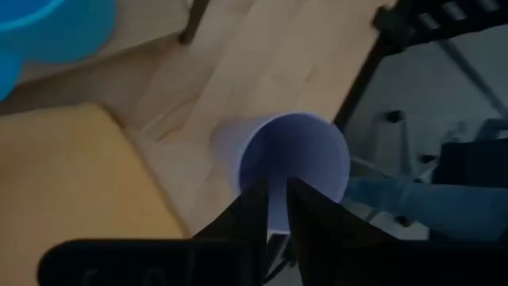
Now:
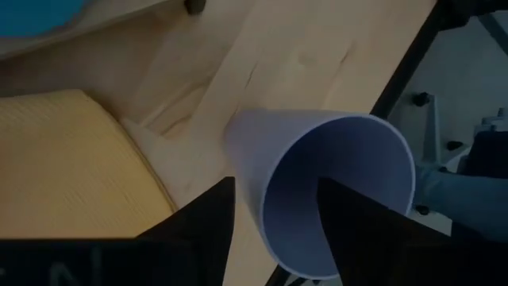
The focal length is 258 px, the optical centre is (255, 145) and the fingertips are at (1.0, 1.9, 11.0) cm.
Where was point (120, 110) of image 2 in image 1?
[124, 120]
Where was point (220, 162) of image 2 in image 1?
[208, 162]
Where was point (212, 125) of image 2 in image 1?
[201, 132]
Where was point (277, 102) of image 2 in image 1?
[254, 111]
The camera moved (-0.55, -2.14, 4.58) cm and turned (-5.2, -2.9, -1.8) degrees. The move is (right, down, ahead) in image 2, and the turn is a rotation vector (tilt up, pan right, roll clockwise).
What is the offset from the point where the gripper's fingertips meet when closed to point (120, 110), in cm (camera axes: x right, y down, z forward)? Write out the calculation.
In image 1: (124, 120)
Lens distortion: small
Corrected for the turn = (124, 120) rotated by (5.2, 2.9, 1.8) degrees = (140, 93)
Disparity in x = 140 - 120 = 20 px
Pixels from centre = 140 - 255 = -115 px
Depth = (focal length * move right - pixels from centre * move ahead) / disparity = (258 * (-0.55) - (-115) * 4.58) / 20 = (-141.9 - (-526.7)) / 20 = 384.8 / 20 = 19.2 cm
Right of the camera ~ -10.2 cm
Down from the camera ~ -2.7 cm
Offset = (right, down, depth) - fingertips = (-10.2, -2.7, 19.2) - (1.0, 1.9, 11.0) = (-11.2, -4.6, 8.2) cm
Would the fingertips close on that exact spot? no
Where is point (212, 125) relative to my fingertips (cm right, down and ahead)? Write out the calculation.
In image 1: (201, 132)
Lens distortion: small
Corrected for the turn = (201, 132) rotated by (5.2, 2.9, 1.8) degrees = (215, 107)
Disparity in y = 107 - 125 = -18 px
Pixels from centre = 107 - 145 = -38 px
Depth = (focal length * move down - pixels from centre * move ahead) / disparity = (258 * (-2.14) - (-38) * 4.58) / (-18) = (-552.12 - (-174.04)) / (-18) = -378.08 / (-18) = 21.0 cm
Right of the camera = (x - centre x) * depth / focal length = (212 - 255) * 21.0 / 258 = -3.5 cm
Down from the camera = (y - centre y) * depth / focal length = (125 - 145) * 21.0 / 258 = -1.6 cm
Offset = (right, down, depth) - fingertips = (-3.5, -1.6, 21.0) - (1.0, 1.9, 11.0) = (-4.5, -3.5, 10.0) cm
Would the fingertips close on that exact spot? no
